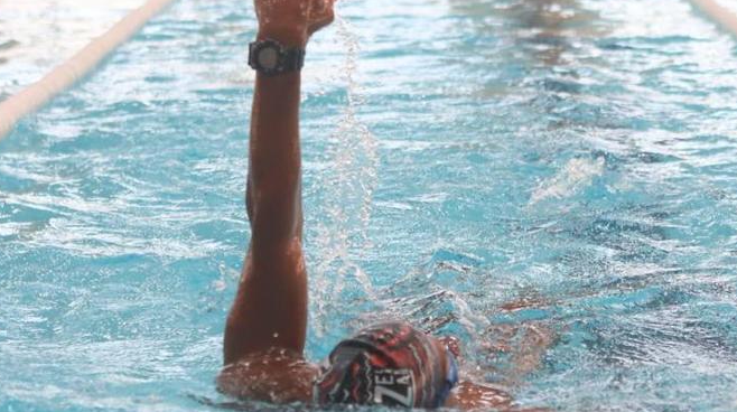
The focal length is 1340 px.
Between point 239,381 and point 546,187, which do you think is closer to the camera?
point 239,381

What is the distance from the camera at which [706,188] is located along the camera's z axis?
172 inches

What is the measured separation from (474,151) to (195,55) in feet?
8.62

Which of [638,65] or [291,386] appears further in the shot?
[638,65]

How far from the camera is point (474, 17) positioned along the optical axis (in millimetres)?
7917

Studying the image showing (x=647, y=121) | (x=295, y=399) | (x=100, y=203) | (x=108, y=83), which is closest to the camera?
(x=295, y=399)

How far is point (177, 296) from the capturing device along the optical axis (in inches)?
140

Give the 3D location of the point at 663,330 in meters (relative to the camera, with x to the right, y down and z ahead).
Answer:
(0.69, 0.29, 3.09)

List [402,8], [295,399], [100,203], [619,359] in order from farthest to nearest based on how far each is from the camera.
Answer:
[402,8], [100,203], [619,359], [295,399]

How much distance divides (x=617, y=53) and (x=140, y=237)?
347 cm

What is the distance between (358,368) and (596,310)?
1.11 meters

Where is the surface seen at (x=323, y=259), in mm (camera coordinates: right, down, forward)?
(-127, 149, 3771)

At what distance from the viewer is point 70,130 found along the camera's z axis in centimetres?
551

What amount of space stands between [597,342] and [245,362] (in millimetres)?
898

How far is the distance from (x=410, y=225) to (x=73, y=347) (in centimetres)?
132

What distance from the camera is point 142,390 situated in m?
2.78

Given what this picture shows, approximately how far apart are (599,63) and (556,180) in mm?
2156

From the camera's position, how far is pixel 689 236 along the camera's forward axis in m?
3.91

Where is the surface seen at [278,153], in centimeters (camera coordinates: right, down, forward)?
(-16, -9, 243)

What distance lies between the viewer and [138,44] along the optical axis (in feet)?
24.8

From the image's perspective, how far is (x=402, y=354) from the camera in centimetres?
234

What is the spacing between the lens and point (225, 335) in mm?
2566

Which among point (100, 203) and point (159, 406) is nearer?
point (159, 406)
